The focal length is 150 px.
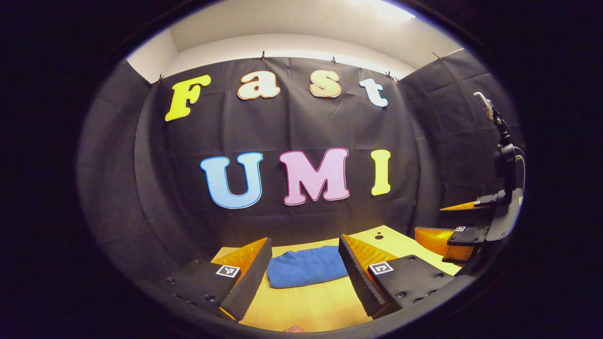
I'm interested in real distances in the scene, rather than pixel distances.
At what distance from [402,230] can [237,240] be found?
1.139m

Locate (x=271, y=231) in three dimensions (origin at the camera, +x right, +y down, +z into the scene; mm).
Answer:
(-156, 353, 739)

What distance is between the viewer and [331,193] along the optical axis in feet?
2.434

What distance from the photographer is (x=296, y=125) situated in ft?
2.207

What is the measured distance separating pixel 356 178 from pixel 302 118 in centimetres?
44.7

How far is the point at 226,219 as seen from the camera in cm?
70.5

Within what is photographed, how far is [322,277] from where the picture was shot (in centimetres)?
43.5

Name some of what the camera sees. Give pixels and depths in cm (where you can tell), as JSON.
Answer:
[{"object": "blue garment", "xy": [306, 267], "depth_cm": 51.6}, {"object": "wooden table", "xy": [301, 306]}]

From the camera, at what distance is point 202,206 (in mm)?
677

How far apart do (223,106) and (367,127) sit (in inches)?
31.30

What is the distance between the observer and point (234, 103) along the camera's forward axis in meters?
0.645

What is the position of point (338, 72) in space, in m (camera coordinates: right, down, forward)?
(0.230, -0.701, 0.708)

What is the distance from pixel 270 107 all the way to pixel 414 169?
1045 millimetres

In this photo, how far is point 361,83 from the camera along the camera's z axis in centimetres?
73.5

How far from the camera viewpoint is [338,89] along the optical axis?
2.292 ft
